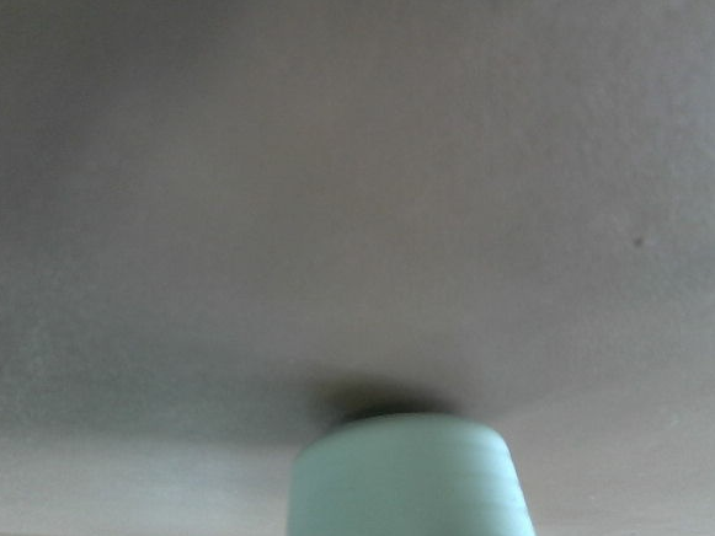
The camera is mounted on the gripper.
<question>does the spot at pixel 629,389 sit further than 6.7 cm away from the lens
A. No
B. Yes</question>
<answer>B. Yes</answer>
<question>How far does the camera sit from the spot at pixel 391,462?
A. 7.8 cm
B. 18.4 cm
C. 12.0 cm
D. 28.3 cm</question>
<answer>C. 12.0 cm</answer>
<question>distance from the spot at pixel 436,237 to the spot at pixel 81,185?
A. 4.9 cm
B. 3.1 cm</question>
<answer>A. 4.9 cm</answer>
<question>In this picture, how far from the camera is the spot at pixel 481,121?
A. 6.6 cm
B. 3.8 cm
C. 11.7 cm
D. 2.1 cm</question>
<answer>A. 6.6 cm</answer>
<question>Which one is closer up, the spot at pixel 81,185 or the spot at pixel 398,381?
A. the spot at pixel 398,381
B. the spot at pixel 81,185</question>
<answer>B. the spot at pixel 81,185</answer>
